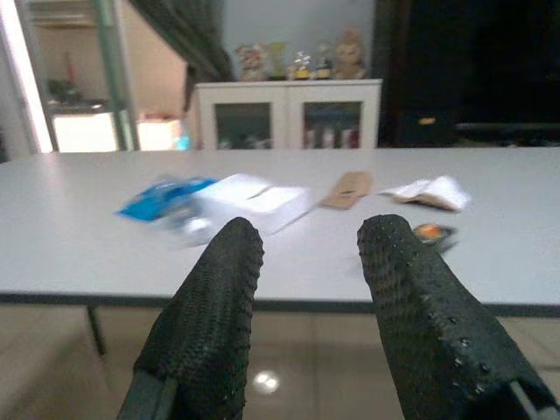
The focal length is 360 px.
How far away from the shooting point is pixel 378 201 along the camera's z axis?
1.830 ft

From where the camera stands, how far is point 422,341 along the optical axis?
0.202 feet

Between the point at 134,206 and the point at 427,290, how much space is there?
1.775 ft

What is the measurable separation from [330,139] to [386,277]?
4.745 ft

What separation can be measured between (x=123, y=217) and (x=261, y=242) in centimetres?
48.4

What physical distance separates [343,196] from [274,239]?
187 mm

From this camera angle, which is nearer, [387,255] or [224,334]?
[224,334]

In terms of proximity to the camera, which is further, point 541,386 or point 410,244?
point 410,244

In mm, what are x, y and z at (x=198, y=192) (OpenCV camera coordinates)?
(-118, -23, 501)

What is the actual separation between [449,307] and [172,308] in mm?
49

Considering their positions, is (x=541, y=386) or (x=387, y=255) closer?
(x=541, y=386)

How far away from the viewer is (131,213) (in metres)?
0.53

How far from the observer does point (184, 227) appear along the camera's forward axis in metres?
0.45

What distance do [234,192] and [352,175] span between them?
256mm

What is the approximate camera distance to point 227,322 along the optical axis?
0.201 ft

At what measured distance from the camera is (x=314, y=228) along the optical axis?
18.52 inches

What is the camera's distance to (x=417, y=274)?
0.223 feet

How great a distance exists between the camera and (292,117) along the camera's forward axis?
141.9 centimetres

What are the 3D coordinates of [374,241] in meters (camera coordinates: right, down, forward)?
(0.024, 0.009, 0.091)

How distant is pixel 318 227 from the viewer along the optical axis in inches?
18.61

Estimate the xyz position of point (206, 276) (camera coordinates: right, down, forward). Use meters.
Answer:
(-0.015, 0.013, 0.069)
